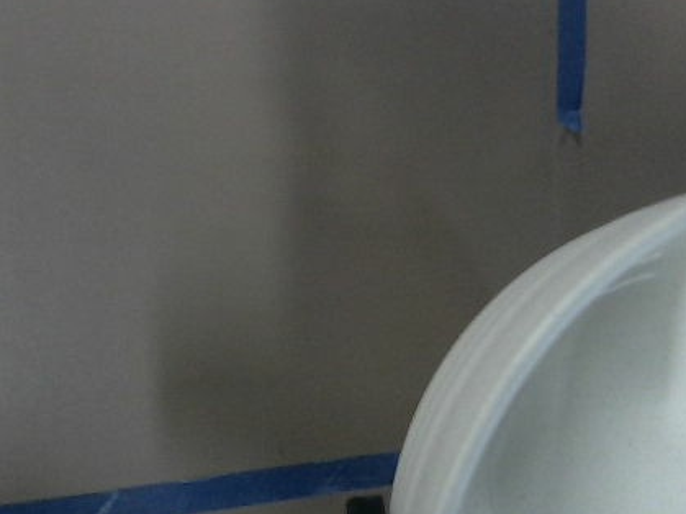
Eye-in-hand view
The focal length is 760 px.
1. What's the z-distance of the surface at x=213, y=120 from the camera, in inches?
8.0 inches
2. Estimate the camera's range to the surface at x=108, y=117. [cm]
19.5 centimeters
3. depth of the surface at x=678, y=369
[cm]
19.3 centimeters
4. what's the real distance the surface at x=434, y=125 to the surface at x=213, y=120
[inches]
2.5 inches
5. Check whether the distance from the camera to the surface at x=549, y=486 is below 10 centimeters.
No
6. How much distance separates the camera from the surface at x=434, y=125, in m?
0.223 meters
